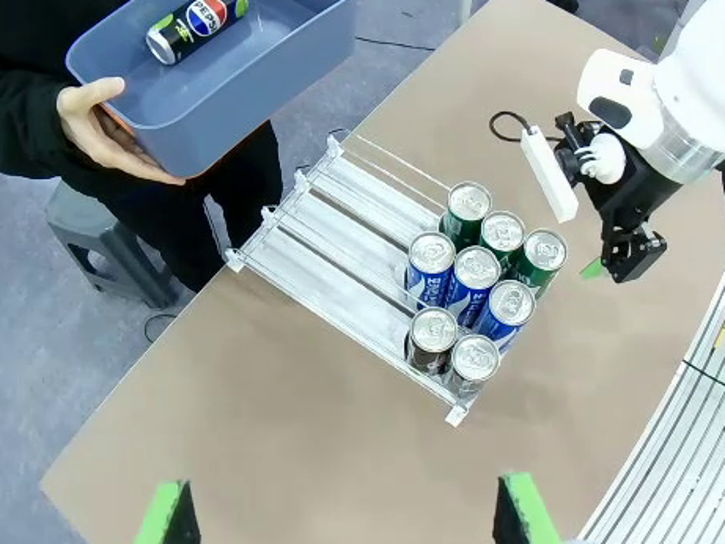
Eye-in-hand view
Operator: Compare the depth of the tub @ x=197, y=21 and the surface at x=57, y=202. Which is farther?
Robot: the surface at x=57, y=202
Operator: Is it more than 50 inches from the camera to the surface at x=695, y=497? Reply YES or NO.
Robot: NO
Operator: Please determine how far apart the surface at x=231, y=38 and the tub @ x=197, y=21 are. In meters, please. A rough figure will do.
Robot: ~0.06 meters
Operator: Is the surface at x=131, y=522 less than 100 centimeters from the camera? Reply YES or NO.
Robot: YES
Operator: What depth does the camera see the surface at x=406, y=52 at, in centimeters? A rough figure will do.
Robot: ~211 centimeters
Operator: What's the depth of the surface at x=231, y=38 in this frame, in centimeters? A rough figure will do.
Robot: ~60 centimeters
